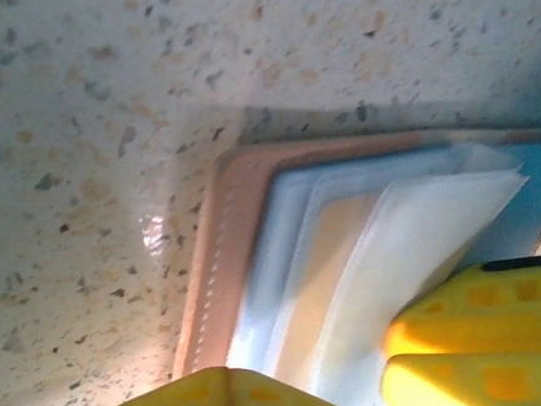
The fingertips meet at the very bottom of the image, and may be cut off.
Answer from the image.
How far must the arm move sideways so the gripper is aligned with the yellow block located at [498, 386]? Reply in plain English. -> 6.4 centimeters right, roughly.
